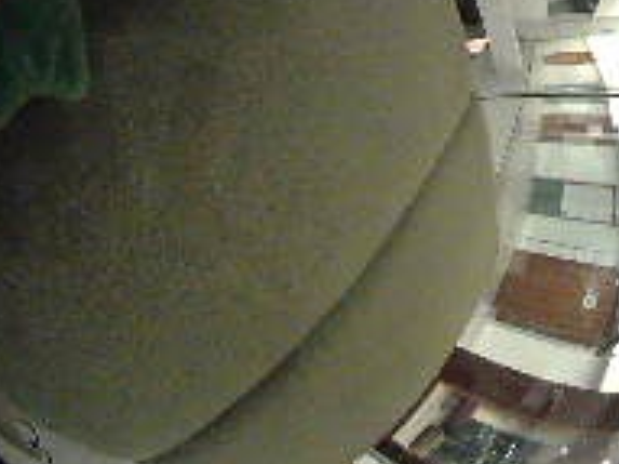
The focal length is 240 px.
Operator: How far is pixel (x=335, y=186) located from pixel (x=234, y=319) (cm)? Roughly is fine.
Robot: I'd say 12 cm.
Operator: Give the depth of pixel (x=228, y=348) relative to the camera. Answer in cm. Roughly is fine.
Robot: I'd estimate 17 cm.
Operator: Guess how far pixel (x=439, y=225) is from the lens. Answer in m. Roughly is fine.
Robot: 0.30 m or so.
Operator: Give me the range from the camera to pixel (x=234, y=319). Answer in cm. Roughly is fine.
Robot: Its depth is about 16 cm.
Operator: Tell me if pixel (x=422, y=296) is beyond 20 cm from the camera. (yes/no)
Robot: Yes
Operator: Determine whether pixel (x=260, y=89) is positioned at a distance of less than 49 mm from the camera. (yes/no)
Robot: No
